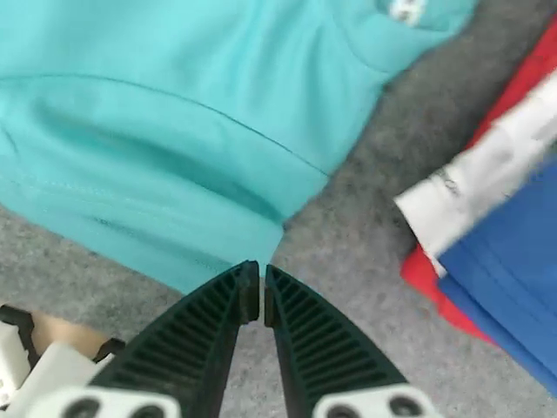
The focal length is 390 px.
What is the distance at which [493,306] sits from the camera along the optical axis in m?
0.14

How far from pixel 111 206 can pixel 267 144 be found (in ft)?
0.25

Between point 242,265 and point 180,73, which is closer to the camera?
point 242,265

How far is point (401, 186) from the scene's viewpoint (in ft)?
0.65

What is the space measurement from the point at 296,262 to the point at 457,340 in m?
0.11

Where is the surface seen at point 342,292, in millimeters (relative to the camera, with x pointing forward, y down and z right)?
(215, 45, 30)

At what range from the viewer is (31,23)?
15.6cm

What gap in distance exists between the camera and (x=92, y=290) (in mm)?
197

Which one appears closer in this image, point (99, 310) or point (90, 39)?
point (90, 39)

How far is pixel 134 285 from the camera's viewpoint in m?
0.20

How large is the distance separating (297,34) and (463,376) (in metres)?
0.22

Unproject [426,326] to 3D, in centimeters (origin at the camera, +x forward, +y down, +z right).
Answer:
(22.9, 6.8, 8.1)

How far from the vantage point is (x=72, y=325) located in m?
0.20

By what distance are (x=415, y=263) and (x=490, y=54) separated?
10.4cm

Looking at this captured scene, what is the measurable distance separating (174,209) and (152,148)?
2.9 cm

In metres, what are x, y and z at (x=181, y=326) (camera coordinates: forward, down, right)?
(0.098, 0.029, -0.026)

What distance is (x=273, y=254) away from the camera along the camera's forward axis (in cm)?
20.2

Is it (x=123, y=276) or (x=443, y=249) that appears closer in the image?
(x=443, y=249)

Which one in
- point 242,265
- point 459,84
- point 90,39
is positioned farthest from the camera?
point 459,84

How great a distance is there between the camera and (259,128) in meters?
0.18

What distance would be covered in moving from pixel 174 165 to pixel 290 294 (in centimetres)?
9.2

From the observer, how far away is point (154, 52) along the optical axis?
165 mm

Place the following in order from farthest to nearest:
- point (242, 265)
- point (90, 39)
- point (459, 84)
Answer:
point (459, 84)
point (90, 39)
point (242, 265)
